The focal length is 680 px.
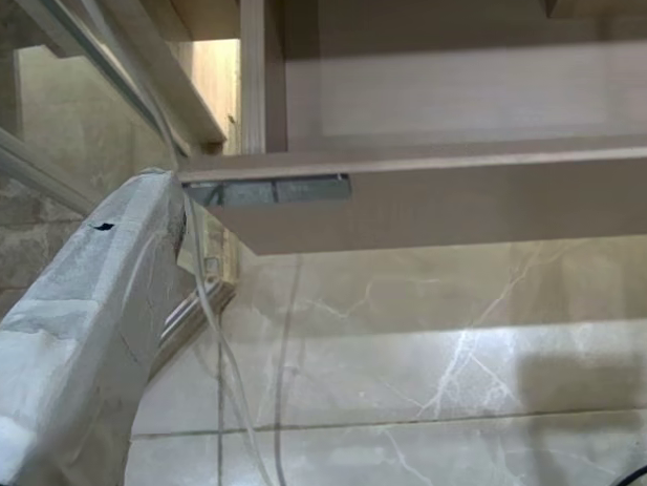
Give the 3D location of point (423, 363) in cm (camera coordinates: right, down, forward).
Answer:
(12.7, 15.0, 85.5)

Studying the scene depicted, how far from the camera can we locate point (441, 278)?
2.858 feet

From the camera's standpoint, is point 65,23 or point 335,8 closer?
point 65,23

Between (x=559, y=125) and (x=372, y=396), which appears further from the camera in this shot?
(x=372, y=396)

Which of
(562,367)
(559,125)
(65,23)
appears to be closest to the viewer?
(65,23)

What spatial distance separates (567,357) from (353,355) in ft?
0.879

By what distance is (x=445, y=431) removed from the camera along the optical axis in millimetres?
838

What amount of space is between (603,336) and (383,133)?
1.401 feet

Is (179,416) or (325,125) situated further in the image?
(179,416)

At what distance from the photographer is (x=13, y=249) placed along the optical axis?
892 mm

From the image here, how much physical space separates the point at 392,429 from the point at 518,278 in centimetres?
24.7

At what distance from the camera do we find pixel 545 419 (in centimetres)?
82.8

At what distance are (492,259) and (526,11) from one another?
327mm

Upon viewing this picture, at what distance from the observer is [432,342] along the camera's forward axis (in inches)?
33.80

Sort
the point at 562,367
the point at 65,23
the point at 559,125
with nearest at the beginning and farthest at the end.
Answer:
1. the point at 65,23
2. the point at 559,125
3. the point at 562,367

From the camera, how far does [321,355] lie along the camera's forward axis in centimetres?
86.9

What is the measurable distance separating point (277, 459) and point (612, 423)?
1.357 ft

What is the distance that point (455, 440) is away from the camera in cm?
83.5

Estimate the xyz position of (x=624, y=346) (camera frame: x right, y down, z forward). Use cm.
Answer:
(37.8, 13.0, 83.3)

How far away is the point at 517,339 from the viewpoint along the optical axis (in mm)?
848

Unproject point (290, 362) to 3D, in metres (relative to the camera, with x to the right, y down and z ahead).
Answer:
(-0.038, 0.149, 0.871)

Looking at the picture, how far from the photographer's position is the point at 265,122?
51.0 centimetres

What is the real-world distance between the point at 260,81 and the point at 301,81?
0.457 feet
